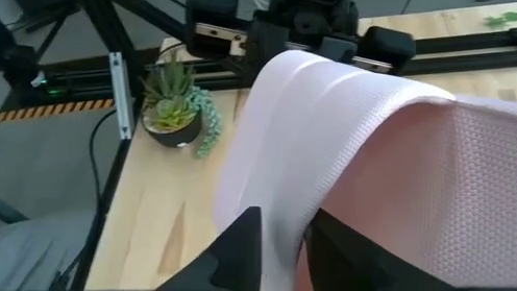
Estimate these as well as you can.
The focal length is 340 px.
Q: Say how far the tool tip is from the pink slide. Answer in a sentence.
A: Measured from the fingertips, the pink slide is 0.072 m away.
